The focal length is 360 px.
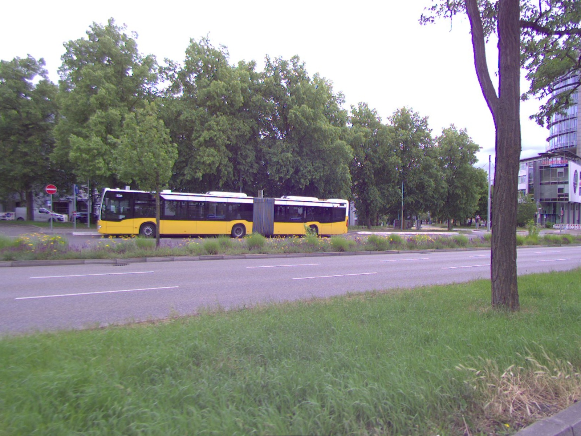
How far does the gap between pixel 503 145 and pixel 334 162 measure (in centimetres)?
2520

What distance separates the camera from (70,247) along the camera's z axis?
12.9 m

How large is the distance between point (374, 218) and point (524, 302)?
63390mm

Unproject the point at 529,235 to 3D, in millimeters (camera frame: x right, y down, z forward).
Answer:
(18539, 1301, 27309)

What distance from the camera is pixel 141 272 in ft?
33.9

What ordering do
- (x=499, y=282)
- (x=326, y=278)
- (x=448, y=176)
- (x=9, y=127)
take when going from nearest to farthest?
(x=499, y=282)
(x=326, y=278)
(x=9, y=127)
(x=448, y=176)

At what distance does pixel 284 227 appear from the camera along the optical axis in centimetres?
2682

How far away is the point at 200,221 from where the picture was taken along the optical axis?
23921mm

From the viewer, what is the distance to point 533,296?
230 inches

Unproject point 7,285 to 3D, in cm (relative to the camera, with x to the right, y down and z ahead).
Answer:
(-636, 145, 814)

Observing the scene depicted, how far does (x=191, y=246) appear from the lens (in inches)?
592

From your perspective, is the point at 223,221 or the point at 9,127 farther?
the point at 9,127

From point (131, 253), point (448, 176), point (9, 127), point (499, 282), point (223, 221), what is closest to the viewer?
point (499, 282)

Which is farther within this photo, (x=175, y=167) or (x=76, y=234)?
(x=175, y=167)

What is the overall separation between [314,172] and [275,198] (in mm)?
5355

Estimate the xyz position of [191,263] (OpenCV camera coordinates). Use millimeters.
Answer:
(-3351, 1497, 12140)

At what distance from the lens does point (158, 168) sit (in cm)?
1527

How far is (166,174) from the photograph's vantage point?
14784 mm

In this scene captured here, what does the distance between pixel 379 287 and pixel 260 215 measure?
19377mm

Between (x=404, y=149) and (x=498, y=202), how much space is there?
145ft

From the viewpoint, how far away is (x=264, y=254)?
624 inches

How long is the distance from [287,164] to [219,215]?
755 centimetres
